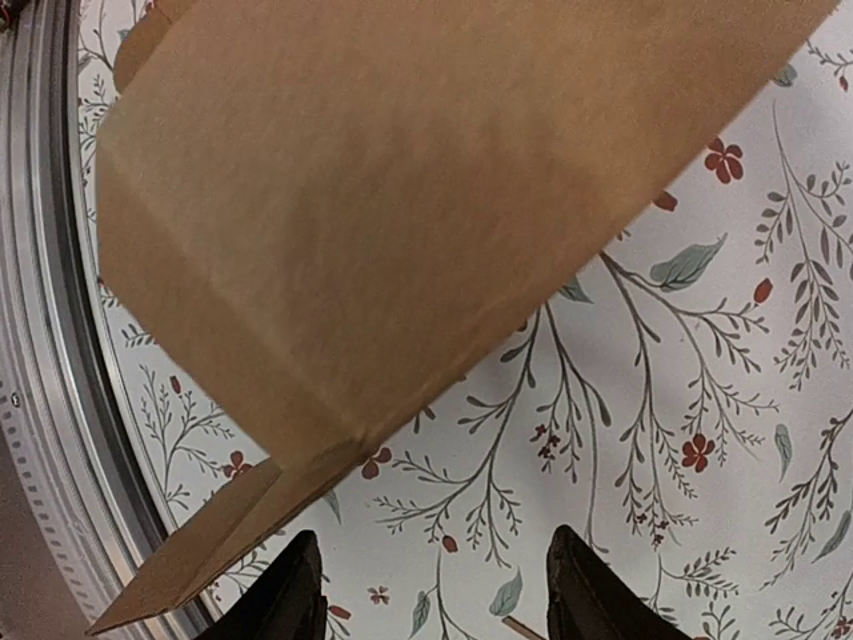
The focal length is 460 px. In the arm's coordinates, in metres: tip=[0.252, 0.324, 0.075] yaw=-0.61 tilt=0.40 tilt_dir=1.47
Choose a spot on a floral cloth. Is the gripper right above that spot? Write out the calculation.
Floral cloth: pixel (664, 412)
Where the gripper would land: (470, 450)
Error right in the image ≈ 0.069 m
Error up in the image ≈ 0.014 m
Image right, in the arm's axes = (cos(yaw), sin(yaw)) = (cos(-0.61), sin(-0.61)) = (0.820, -0.573)
Image up, in the arm's axes = (-sin(yaw), cos(yaw)) = (0.573, 0.820)
Move = error right × image right + error up × image up = 0.069 × (0.820, -0.573) + 0.014 × (0.573, 0.820) = (0.065, -0.028) m
Target = tip + move = (0.252, 0.324) + (0.065, -0.028) = (0.317, 0.296) m
Distance to move = √(0.065² + (-0.028)²) = 0.071 m
Lined up (within 0.02 m)? 0.071 ≥ 0.02, so no
